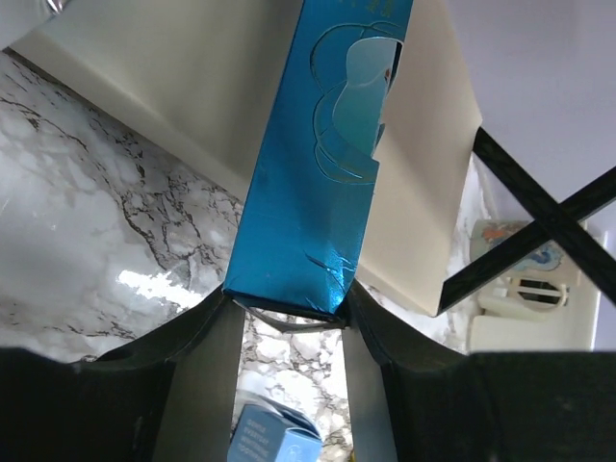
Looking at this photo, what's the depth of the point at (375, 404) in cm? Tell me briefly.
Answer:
6.1 centimeters, roughly.
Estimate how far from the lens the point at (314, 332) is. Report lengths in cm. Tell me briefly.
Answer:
27.1 centimeters from the camera.
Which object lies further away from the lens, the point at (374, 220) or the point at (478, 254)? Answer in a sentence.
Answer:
The point at (478, 254) sits farther back.
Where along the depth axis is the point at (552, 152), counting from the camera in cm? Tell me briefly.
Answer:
Roughly 53.0 centimeters.
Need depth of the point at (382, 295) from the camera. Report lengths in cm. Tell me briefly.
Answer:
Close to 35.0 centimeters.
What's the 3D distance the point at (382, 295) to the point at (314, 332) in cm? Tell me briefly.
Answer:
10.2 centimeters or so.
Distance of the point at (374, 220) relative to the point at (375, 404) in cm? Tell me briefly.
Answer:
Roughly 21.6 centimeters.
